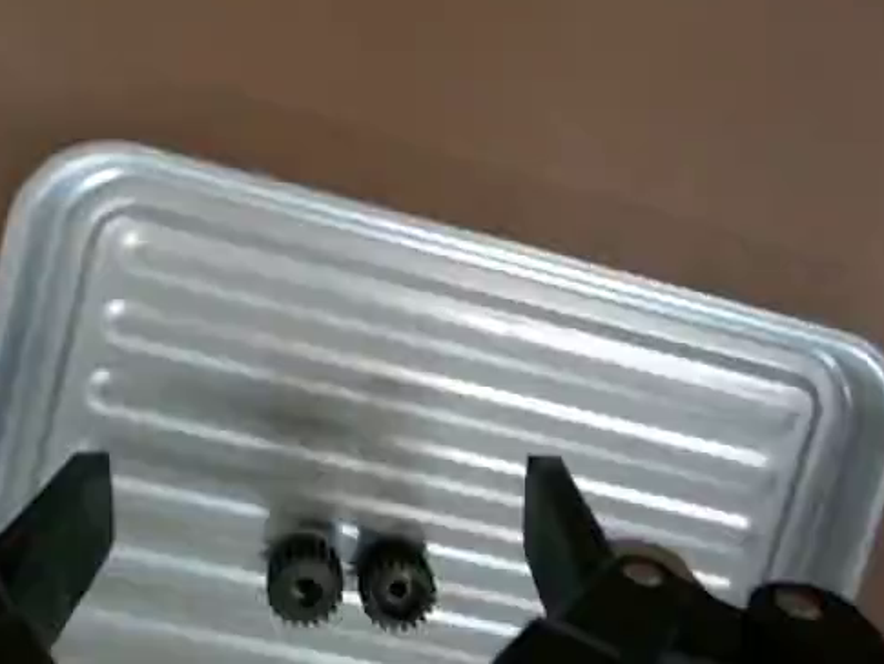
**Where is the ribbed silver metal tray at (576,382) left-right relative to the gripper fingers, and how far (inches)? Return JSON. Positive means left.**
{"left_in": -2.8}

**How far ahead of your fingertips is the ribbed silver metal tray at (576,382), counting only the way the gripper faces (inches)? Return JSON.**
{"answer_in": 2.2}

